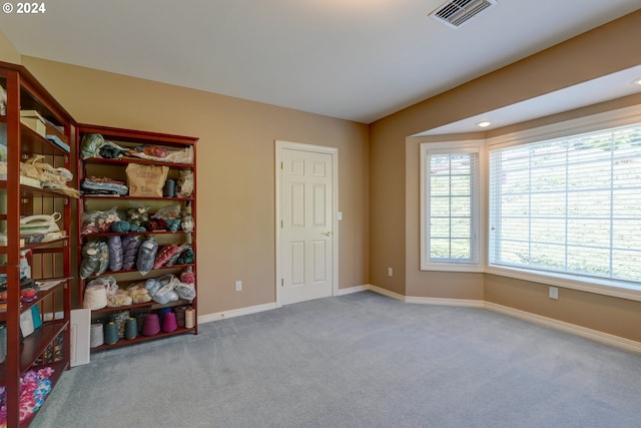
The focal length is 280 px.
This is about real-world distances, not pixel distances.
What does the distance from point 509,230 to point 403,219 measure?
1.25 meters

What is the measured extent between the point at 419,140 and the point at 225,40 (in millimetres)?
2637

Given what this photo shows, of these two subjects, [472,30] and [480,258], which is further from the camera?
[480,258]

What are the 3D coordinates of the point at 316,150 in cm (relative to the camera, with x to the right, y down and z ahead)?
(-5, -90, 404)

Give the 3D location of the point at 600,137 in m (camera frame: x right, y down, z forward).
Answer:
(2.69, -0.73, 2.73)

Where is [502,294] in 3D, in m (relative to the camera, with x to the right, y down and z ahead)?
(2.21, 0.98, 3.47)

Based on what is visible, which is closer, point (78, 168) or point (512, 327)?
point (78, 168)

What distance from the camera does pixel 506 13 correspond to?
1.99 metres

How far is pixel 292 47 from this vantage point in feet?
7.86

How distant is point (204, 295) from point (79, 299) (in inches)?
43.1

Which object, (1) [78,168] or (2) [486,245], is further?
(2) [486,245]

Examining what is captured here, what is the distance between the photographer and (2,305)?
152 cm

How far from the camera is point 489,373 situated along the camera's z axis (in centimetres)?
217

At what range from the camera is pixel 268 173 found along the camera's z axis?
143 inches

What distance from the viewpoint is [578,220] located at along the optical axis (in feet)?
9.49

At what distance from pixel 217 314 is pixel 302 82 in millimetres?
2747

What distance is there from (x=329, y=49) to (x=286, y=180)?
1.75 meters

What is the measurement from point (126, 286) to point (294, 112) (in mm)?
2795

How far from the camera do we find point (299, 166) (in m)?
3.92

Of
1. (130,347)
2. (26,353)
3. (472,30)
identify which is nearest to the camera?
(26,353)

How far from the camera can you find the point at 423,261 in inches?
151

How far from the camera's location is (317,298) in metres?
4.07

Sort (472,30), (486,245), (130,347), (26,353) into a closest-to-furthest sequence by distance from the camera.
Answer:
(26,353), (472,30), (130,347), (486,245)
